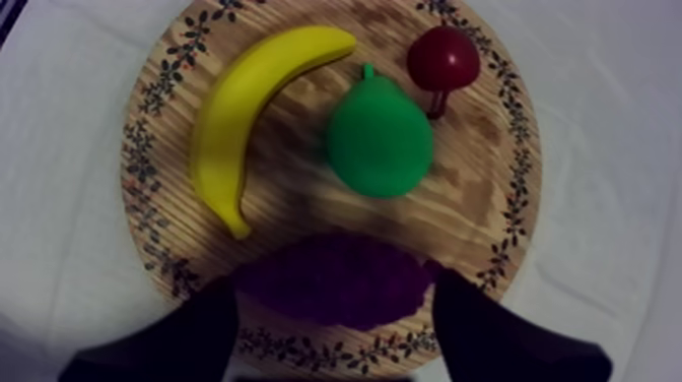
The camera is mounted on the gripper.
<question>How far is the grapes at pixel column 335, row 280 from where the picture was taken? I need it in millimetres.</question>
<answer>It's 209 mm away.</answer>
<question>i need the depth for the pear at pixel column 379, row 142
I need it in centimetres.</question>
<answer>I'd estimate 21.5 cm.</answer>
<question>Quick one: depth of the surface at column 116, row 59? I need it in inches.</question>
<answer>That's 8.6 in.</answer>
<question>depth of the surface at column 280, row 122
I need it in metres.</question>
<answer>Approximately 0.250 m.</answer>
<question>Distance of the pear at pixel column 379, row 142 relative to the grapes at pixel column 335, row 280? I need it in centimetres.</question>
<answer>7.9 cm</answer>
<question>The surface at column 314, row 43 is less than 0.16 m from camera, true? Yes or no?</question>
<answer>No.</answer>
